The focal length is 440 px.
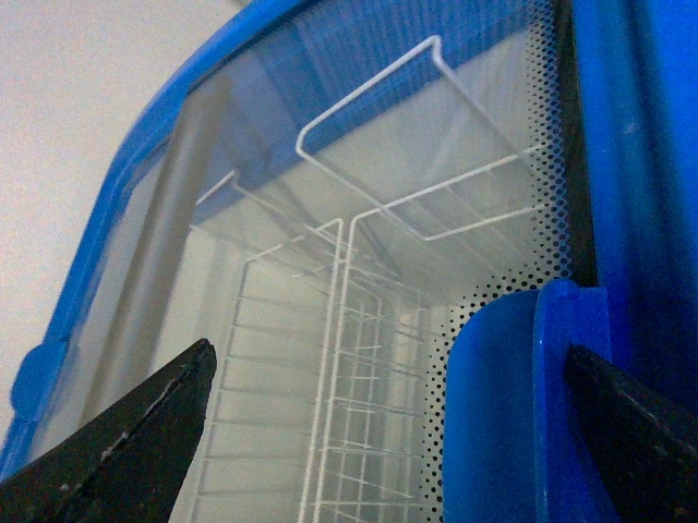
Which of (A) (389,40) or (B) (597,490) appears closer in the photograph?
(B) (597,490)

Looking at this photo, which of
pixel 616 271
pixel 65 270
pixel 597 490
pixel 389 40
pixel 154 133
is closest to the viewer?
pixel 597 490

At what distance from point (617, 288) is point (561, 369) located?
33 mm

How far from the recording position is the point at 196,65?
34.8cm

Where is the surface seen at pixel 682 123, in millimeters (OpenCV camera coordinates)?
(88, -38, 114)

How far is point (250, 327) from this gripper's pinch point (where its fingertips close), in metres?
0.501

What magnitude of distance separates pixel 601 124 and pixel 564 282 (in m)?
0.060

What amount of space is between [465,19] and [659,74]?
136 millimetres

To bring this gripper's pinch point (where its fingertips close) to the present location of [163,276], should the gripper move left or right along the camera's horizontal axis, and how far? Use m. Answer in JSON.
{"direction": "left", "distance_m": 0.123}

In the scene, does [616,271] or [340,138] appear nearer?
[616,271]

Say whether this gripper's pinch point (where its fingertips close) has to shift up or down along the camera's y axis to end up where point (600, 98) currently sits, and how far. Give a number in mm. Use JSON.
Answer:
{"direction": "up", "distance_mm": 75}

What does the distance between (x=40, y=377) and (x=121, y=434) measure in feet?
1.461

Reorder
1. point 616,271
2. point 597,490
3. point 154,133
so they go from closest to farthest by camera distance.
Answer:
1. point 597,490
2. point 616,271
3. point 154,133

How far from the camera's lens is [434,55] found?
0.812ft

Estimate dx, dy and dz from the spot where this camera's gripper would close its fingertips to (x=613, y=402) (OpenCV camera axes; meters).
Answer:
(0.042, 0.005, -0.019)

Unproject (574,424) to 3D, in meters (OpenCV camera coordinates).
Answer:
(0.049, 0.034, 0.094)

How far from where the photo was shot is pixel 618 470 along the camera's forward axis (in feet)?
0.269

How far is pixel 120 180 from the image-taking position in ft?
1.669

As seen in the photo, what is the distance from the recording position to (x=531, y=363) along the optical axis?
0.108 metres

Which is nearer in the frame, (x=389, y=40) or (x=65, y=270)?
(x=389, y=40)

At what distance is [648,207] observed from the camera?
4.49 inches

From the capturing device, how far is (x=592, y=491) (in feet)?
0.291

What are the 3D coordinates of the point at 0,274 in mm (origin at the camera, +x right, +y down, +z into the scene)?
(-398, 7, 492)

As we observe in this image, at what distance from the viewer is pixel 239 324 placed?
1.872 feet

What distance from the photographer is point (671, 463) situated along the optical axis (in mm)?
70

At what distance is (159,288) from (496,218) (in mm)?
277

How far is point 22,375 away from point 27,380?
0.012 m
